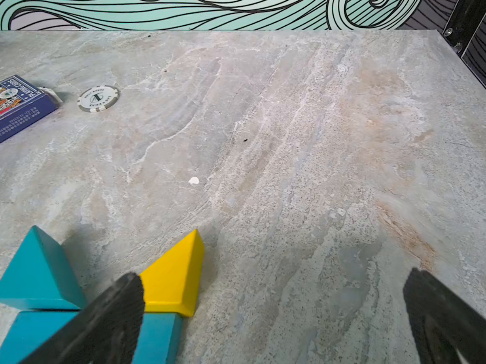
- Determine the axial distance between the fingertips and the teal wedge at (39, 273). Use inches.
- About 1.6 in
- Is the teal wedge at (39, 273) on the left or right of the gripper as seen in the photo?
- Left
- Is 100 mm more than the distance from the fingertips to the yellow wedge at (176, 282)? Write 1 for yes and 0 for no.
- 1
